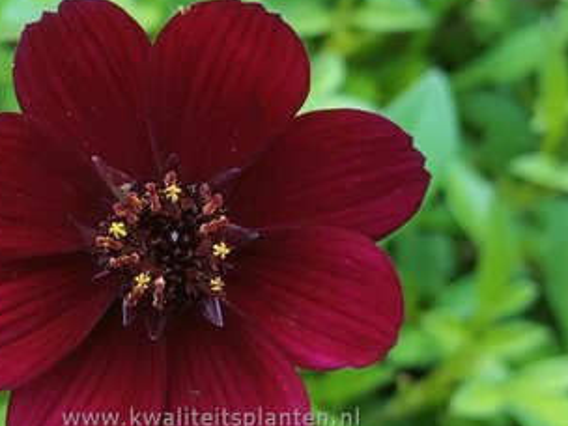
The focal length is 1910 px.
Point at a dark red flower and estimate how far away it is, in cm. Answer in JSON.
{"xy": [167, 245], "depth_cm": 16.9}
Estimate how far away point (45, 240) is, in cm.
16.4
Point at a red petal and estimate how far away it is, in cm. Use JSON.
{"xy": [335, 176], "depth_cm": 16.4}
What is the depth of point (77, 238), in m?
0.167
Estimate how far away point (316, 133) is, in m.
0.163
